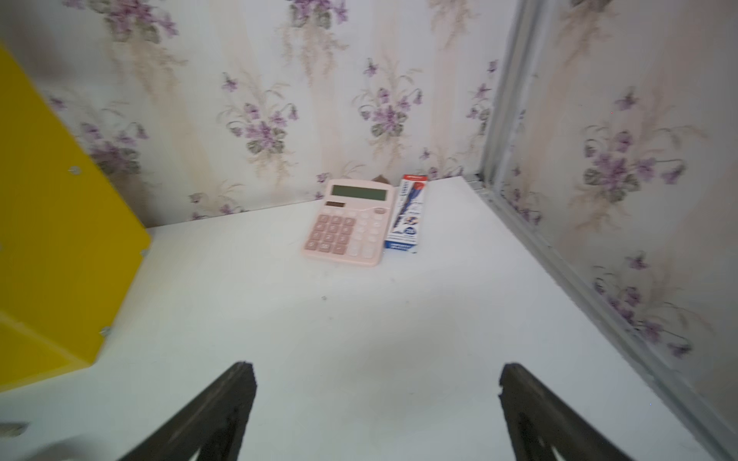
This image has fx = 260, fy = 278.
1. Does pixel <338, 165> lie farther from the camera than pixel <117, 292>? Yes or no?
yes
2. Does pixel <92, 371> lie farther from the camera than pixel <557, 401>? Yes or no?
yes
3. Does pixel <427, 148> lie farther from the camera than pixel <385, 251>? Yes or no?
yes
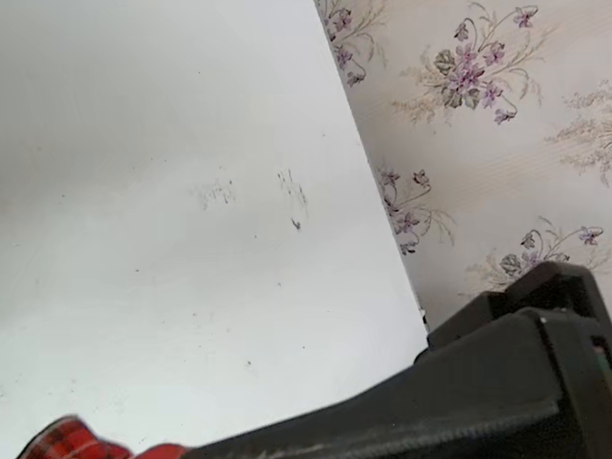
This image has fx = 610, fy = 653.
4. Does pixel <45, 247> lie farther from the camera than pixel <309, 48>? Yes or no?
no
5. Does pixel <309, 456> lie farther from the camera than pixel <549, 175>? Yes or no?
no
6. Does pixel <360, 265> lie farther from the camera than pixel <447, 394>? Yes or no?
yes
